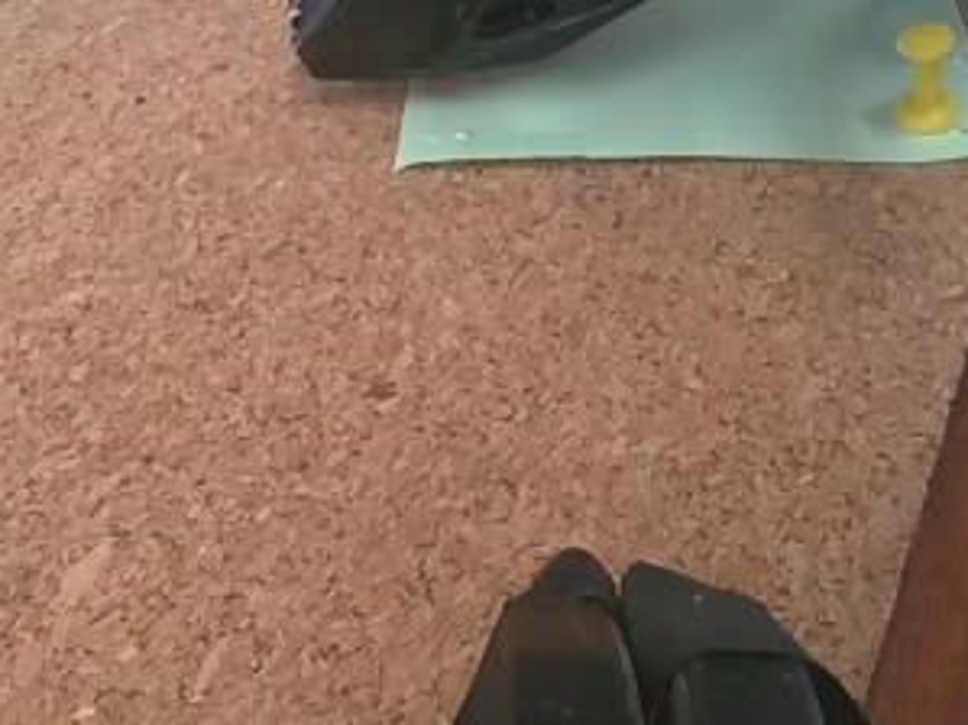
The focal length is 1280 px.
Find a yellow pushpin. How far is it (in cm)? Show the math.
Position in the image: (930, 111)
Opposite edges: (927, 24), (927, 134)
Size in pixels = 134 - 24 = 110 px
Actual size ≈ 1.3 cm
Distance from the camera = focal length · actual size / size in pixels = 1280 · 1.3 / 110 = 15.1 cm
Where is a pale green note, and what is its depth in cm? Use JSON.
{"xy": [755, 56], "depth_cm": 16.9}
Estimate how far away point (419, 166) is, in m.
0.157
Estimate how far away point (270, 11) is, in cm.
18.6
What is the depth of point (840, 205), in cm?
14.7
